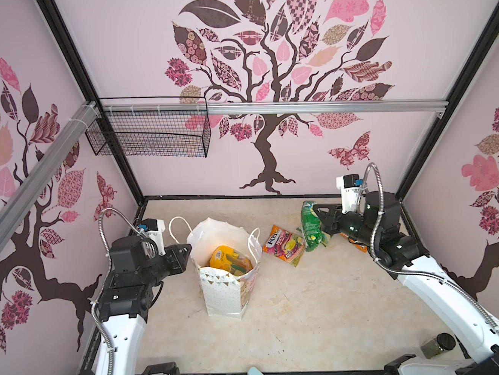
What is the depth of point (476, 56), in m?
0.810
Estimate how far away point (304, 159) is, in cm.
115.7
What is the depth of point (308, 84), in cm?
91.0
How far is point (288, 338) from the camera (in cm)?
84.6
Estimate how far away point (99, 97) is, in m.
0.902
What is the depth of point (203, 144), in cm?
85.6
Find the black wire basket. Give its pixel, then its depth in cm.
(180, 125), 96.8 cm
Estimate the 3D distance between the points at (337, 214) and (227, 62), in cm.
58.5
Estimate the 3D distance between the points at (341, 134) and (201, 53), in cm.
57.3
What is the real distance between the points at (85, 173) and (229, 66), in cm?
56.7
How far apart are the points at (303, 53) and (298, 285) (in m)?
0.745
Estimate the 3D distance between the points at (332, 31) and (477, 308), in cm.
78.0
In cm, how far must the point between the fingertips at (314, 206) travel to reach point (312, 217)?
2.9
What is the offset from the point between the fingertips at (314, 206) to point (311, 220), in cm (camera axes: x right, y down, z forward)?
-0.7, 3.7, 0.2
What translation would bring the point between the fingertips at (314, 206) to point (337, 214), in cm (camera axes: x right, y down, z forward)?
3.6, 2.4, -9.8
